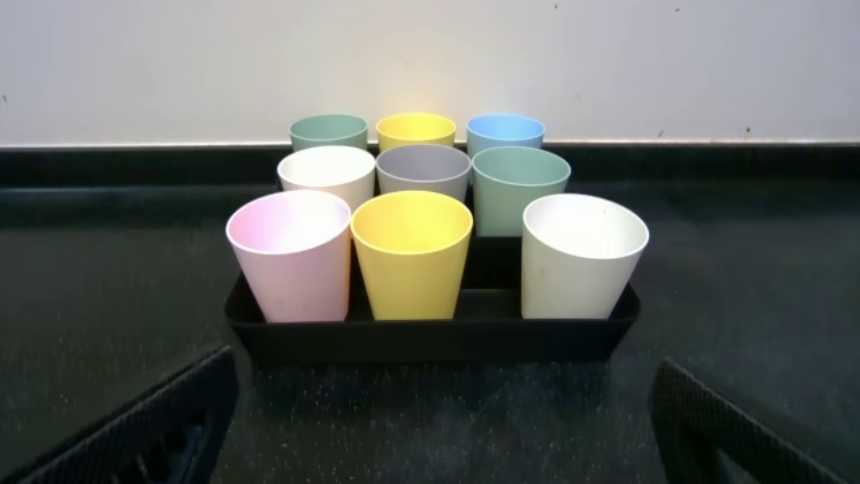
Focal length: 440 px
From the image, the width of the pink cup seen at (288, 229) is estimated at six centimetres.
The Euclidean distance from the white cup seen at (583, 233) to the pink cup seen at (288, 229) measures twenty centimetres.
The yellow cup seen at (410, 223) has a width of six centimetres.
